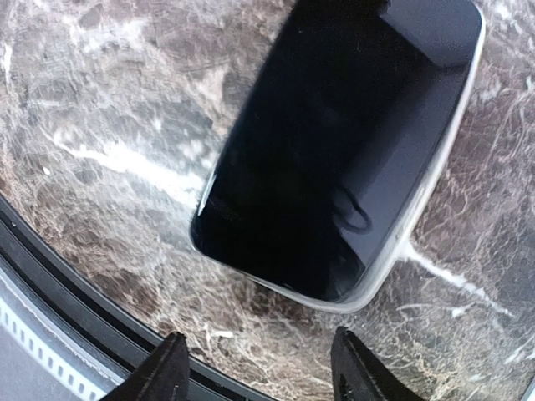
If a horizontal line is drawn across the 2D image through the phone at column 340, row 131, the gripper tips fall below it.
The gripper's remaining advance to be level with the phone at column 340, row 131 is 4.5 centimetres.
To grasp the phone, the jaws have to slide right.
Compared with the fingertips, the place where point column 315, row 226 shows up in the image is higher.
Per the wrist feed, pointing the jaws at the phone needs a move up.
